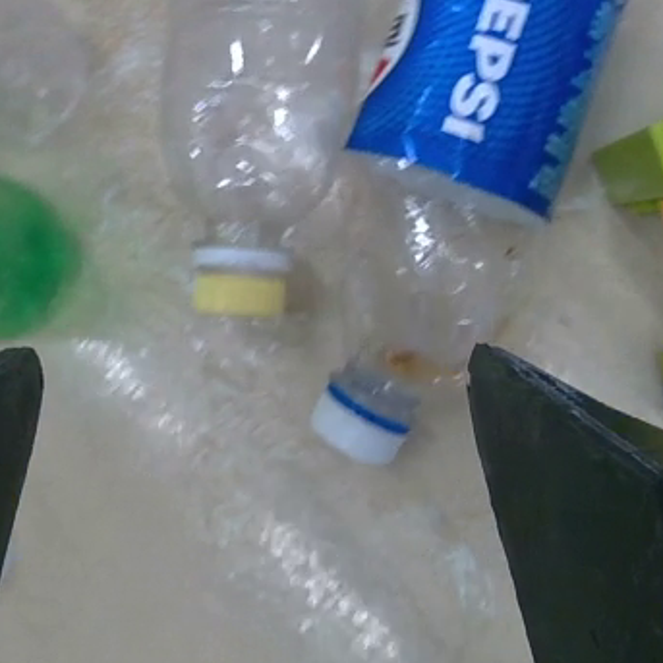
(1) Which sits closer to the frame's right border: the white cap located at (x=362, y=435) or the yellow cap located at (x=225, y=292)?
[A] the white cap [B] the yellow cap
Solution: [A]
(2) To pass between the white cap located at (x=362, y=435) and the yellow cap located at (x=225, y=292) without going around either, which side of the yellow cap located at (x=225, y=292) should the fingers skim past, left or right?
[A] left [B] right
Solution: [B]
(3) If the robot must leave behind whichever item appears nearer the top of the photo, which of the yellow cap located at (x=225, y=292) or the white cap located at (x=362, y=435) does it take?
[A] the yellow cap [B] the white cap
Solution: [B]
